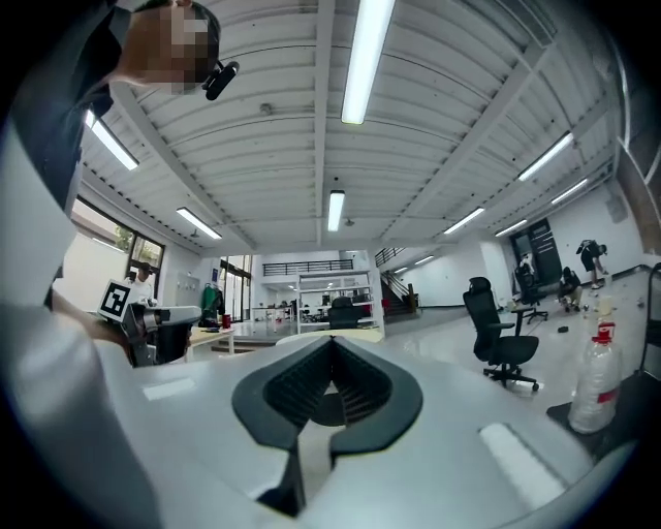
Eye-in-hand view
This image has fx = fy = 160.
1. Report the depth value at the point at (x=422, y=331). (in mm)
3662
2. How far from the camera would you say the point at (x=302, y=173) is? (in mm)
2072
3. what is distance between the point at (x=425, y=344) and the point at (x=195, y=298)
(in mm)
5658
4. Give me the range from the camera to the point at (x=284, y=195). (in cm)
252.0
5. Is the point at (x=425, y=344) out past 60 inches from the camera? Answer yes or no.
Yes.
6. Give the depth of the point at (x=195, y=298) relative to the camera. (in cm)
329.0
